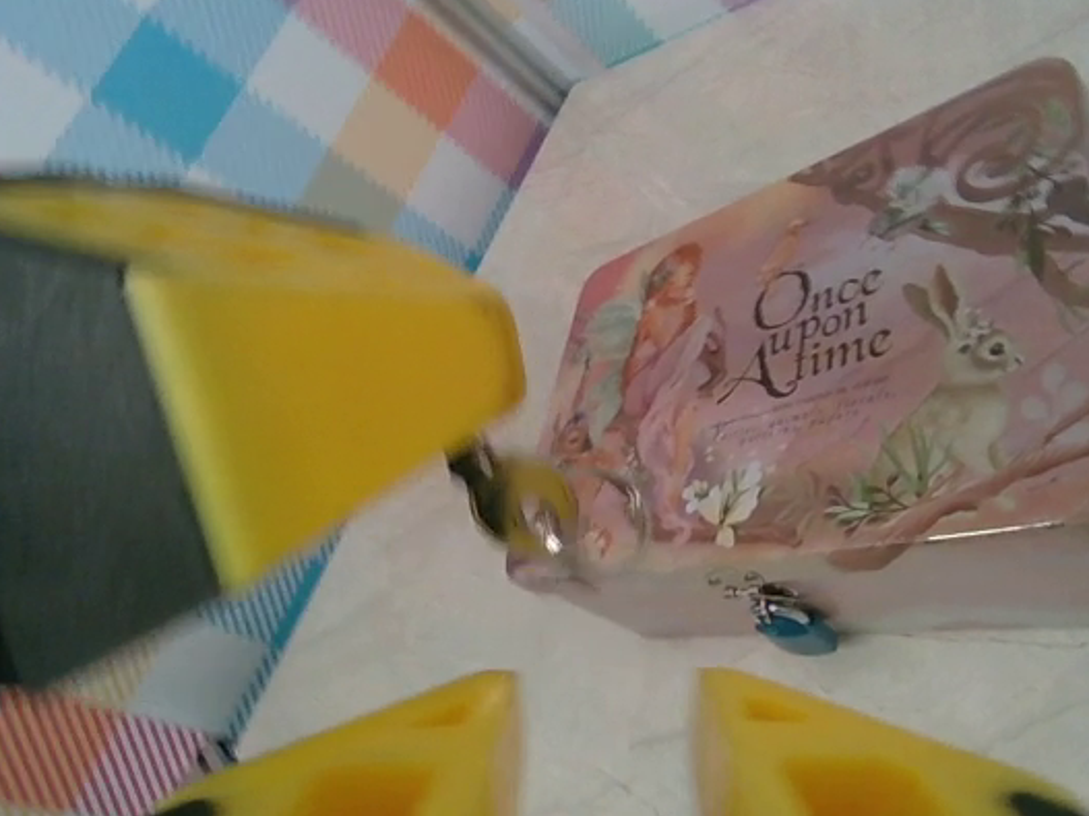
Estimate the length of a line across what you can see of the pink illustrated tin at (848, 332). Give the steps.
Actual size ≈ 19.0 cm
Opposite edges: (844, 152), (856, 629)
Size in pixels = √((856 - 844)² + (629 - 152)²) = 477 px
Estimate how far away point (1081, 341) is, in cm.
22.2
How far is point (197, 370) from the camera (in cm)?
7.9
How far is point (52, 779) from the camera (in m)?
0.650
